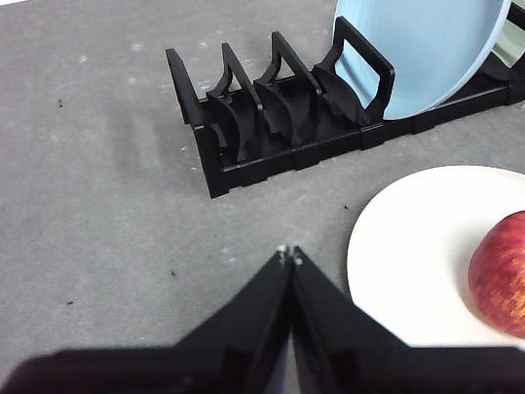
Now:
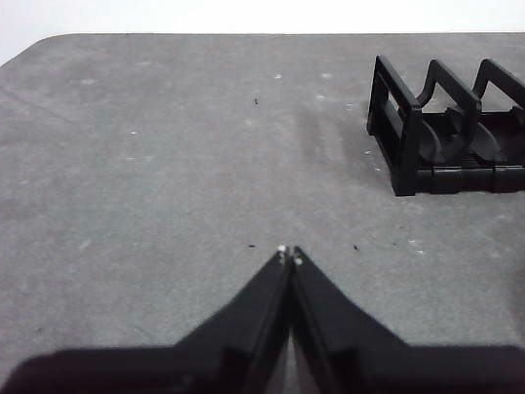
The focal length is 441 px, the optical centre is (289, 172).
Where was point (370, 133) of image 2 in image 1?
[185, 122]
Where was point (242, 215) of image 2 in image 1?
[56, 266]
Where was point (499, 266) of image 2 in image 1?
hidden
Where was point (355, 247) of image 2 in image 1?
[172, 273]
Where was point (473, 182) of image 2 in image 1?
[279, 166]
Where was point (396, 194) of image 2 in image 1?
[211, 196]
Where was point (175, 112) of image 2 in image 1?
out of view
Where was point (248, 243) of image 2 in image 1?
[66, 300]
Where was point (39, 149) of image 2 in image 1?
out of view
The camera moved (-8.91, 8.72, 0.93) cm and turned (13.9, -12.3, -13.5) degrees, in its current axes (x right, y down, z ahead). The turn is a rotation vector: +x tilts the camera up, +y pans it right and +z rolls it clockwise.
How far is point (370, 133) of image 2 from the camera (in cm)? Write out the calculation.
In image 1: (185, 122)
Lens distortion: small
With the camera's turn undone = (185, 122) rotated by (-13.9, 12.3, 13.5) degrees = (283, 218)
Disparity in x = 283 - 370 = -87 px
Pixels from centre = 283 - 289 = -6 px
Depth = (focal length * move right - pixels from centre * move ahead) / disparity = (441 * (-8.91) - (-6) * 0.93) / (-87) = (-3929.31 - (-5.58)) / (-87) = -3923.73 / (-87) = 45.1 cm
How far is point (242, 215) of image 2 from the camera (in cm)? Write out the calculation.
In image 1: (56, 266)
Lens distortion: small
With the camera's turn undone = (56, 266) rotated by (-13.9, 12.3, 13.5) degrees = (128, 324)
Disparity in x = 128 - 242 = -114 px
Pixels from centre = 128 - 289 = -161 px
Depth = (focal length * move right - pixels from centre * move ahead) / disparity = (441 * (-8.91) - (-161) * 0.93) / (-114) = (-3929.31 - (-149.73)) / (-114) = -3779.58 / (-114) = 33.2 cm
